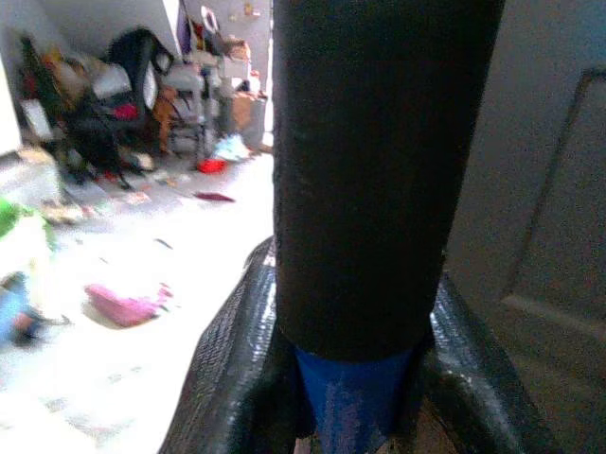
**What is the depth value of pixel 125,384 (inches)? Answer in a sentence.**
Looking through the camera, pixel 125,384 is about 44.8 in away.

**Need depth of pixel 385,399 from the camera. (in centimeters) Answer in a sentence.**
The estimated depth of pixel 385,399 from the camera is 6.3 cm.

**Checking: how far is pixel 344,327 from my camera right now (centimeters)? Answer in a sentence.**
From where the picture was taken, pixel 344,327 is about 5.6 cm away.

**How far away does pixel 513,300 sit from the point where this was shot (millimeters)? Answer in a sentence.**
Along the camera's viewing axis, pixel 513,300 is 642 mm out.

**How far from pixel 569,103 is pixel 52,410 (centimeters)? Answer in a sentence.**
Measured in 3D, the distance from pixel 52,410 to pixel 569,103 is 134.6 cm.

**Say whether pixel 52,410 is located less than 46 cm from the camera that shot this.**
No.

